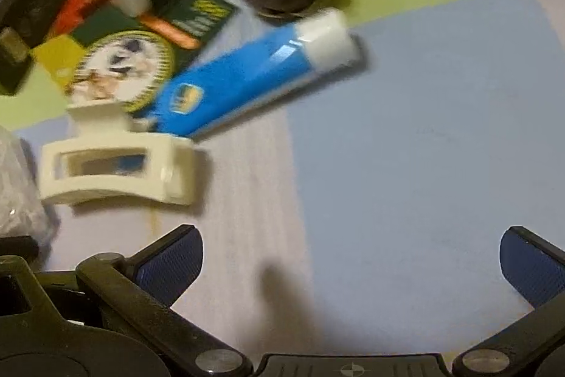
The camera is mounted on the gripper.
A gripper closing on the blue tube at (277,63) needs an opening of about 0.031 meters.
The distance from the camera to the blue tube at (277,63) is 0.218 meters.
